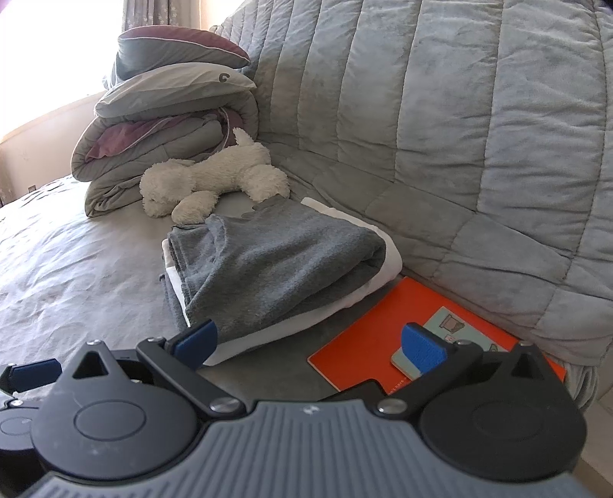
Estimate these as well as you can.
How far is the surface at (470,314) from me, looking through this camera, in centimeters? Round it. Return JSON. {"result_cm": 27}
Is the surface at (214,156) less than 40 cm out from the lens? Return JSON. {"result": false}
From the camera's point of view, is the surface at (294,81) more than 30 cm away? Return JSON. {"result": true}
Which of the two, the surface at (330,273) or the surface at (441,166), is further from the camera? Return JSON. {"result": "surface at (441,166)"}
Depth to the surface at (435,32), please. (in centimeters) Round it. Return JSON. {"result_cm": 28}
